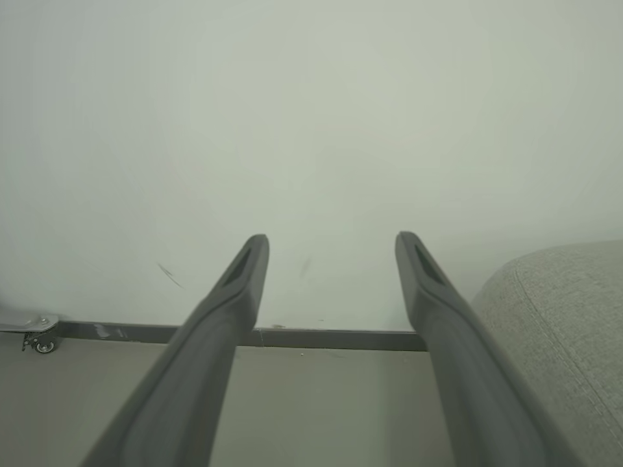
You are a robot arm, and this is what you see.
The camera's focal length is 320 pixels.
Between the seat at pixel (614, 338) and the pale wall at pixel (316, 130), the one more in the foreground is the seat.
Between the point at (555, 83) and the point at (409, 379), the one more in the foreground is the point at (555, 83).
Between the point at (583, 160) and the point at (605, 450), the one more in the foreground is the point at (605, 450).
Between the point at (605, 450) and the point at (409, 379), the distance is 46.4 centimeters.
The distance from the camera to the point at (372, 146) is 48.0 centimeters.
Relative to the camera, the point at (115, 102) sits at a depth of 50.3 centimeters.
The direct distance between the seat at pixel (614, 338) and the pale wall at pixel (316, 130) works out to 40.7 centimeters.
